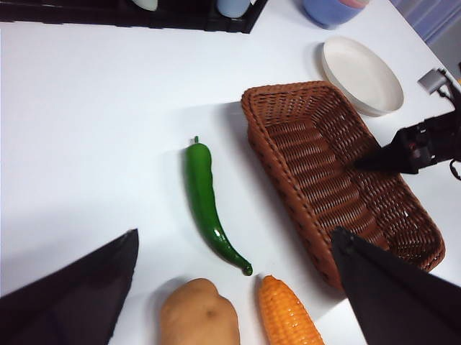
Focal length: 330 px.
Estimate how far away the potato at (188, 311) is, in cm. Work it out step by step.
Actual size: about 6.2 cm
Edge pixels: (160, 311), (235, 311)
Apparent size = 235 - 160 = 75 px
Distance from the camera = focal length * actual size / apparent size = 330 * 6.2 / 75 = 27.3 cm
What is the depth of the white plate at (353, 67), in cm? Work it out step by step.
Actual size: about 19.1 cm
Edge pixels: (327, 40), (394, 110)
Apparent size = sqrt((394 - 327)^2 + (110 - 40)^2) = 97 px
Distance from the camera = focal length * actual size / apparent size = 330 * 19.1 / 97 = 65.0 cm
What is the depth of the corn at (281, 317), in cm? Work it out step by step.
Actual size: about 4.2 cm
Edge pixels: (265, 327), (302, 306)
Apparent size = sqrt((302 - 265)^2 + (327 - 306)^2) = 43 px
Distance from the camera = focal length * actual size / apparent size = 330 * 4.2 / 43 = 32.2 cm
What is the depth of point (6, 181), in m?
0.31
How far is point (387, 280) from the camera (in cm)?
9.4
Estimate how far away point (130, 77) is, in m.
0.43
